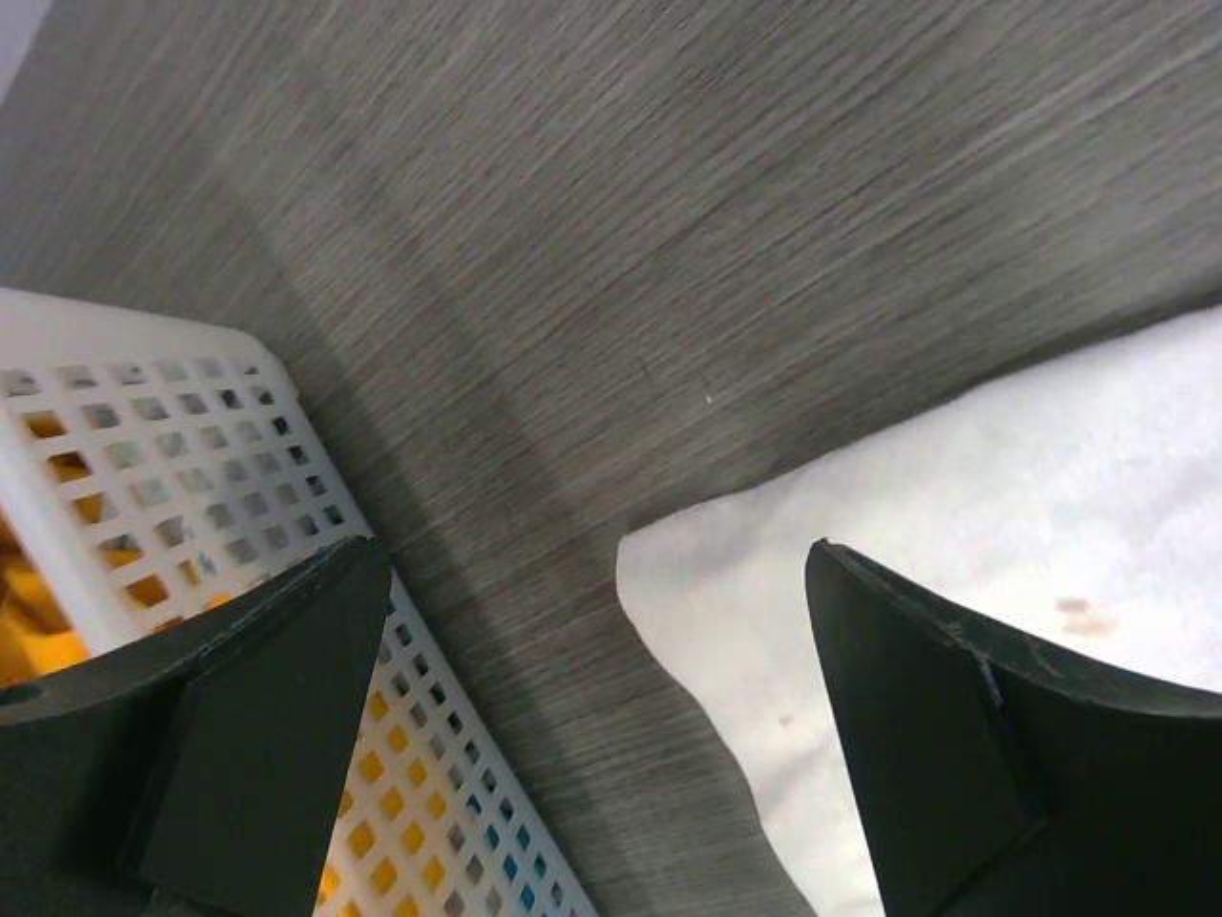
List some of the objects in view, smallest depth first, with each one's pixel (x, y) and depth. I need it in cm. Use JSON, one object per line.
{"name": "orange item", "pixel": [149, 591], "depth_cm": 15.8}
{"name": "orange item", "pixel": [44, 426], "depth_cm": 16.0}
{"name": "white cloth", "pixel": [1074, 501], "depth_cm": 16.1}
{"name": "white plastic basket", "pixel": [153, 469], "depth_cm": 17.5}
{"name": "orange item", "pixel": [27, 652], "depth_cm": 19.2}
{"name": "orange item", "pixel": [25, 585], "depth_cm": 20.2}

